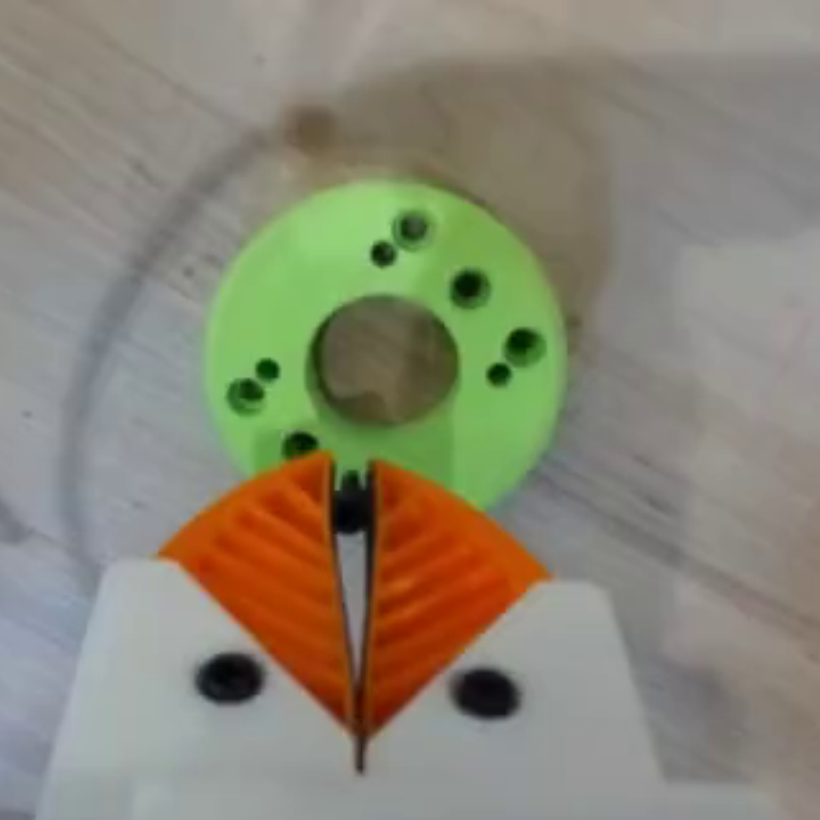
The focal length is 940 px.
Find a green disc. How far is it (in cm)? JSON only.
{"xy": [399, 241], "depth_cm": 22.4}
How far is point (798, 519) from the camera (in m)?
0.257
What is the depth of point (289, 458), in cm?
24.3
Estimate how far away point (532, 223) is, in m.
0.239
